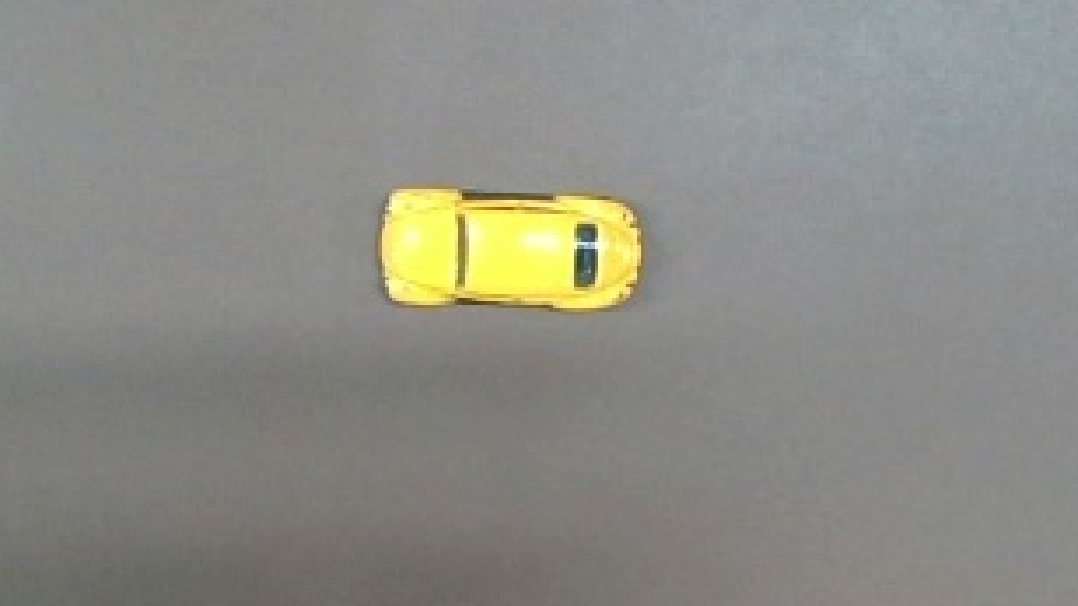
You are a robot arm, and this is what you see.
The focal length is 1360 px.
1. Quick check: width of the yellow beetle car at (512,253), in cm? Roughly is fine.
Approx. 4 centimetres.
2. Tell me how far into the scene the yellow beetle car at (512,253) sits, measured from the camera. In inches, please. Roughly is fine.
Approx. 21 inches.
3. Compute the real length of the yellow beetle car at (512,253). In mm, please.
Approx. 105 millimetres.
